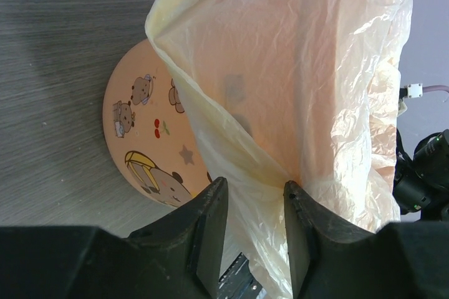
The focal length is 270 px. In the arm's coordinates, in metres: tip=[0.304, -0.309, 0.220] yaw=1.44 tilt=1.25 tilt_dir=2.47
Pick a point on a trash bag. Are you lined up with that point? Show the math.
Trash bag: pixel (282, 65)
Where the gripper would land, going straight down: (254, 183)
Gap right in the image ≈ -0.016 m, after correcting for the viewing angle (in raw pixels, the point is right of the landing spot)
Gap up in the image ≈ 0.056 m
Image right, in the arm's axes = (cos(yaw), sin(yaw)) = (cos(1.44), sin(1.44)) = (0.130, 0.991)
Image up, in the arm's axes = (-sin(yaw), cos(yaw)) = (-0.991, 0.130)
Move = gap right × image right + gap up × image up = -0.016 × (0.130, 0.991) + 0.056 × (-0.991, 0.130) = (-0.058, -0.009) m
Target = tip + move = (0.304, -0.309) + (-0.058, -0.009) = (0.246, -0.318) m
Length of the move = √((-0.058)² + (-0.009)²) = 0.059 m
Lined up (within 0.02 m)? 0.059 ≥ 0.02, so no
